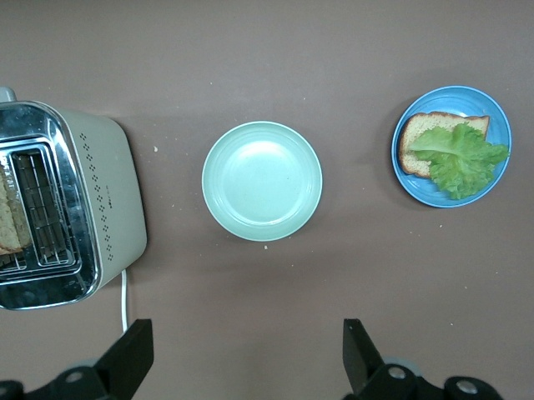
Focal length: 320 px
> Estimate how much forward motion is left before the fingertips come level with the toaster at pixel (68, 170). [m] Digits only.
0.215
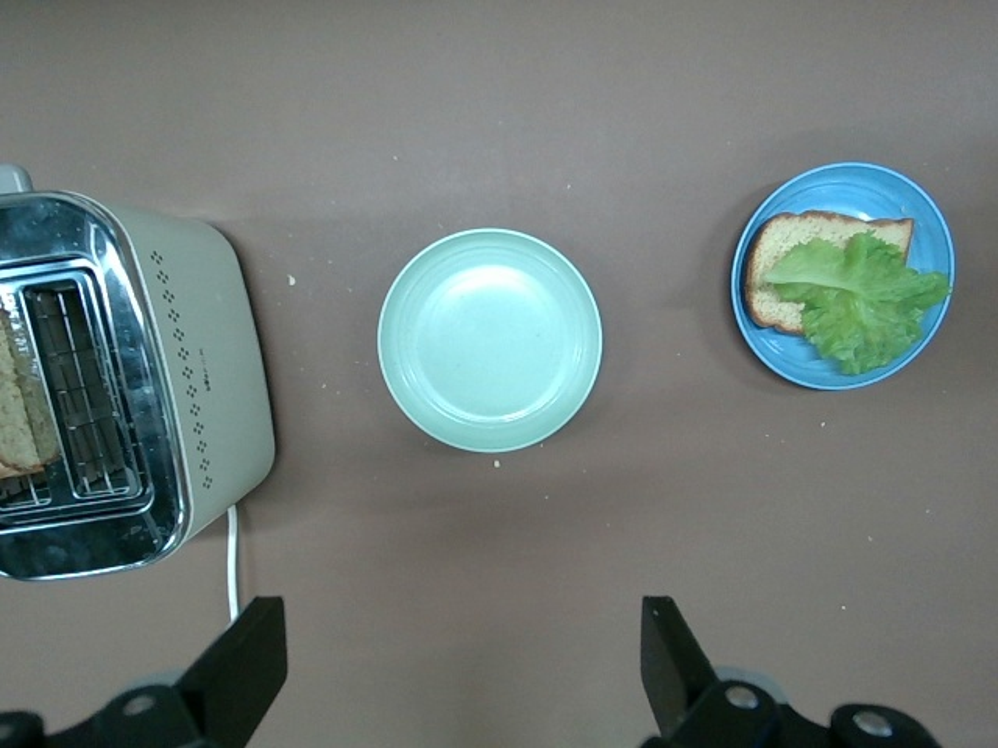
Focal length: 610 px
> Estimate how much forward motion is left before the fingertips come level with the toaster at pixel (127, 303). [m] Digits only.
0.216
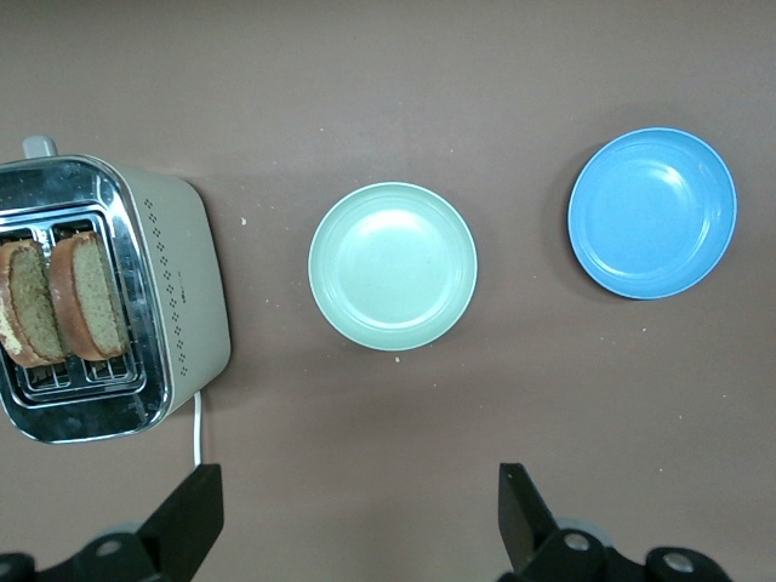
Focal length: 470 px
> Estimate how much forward motion is left before the fingertips come level with the bread at pixel (28, 324). [m] Digits only.
0.206
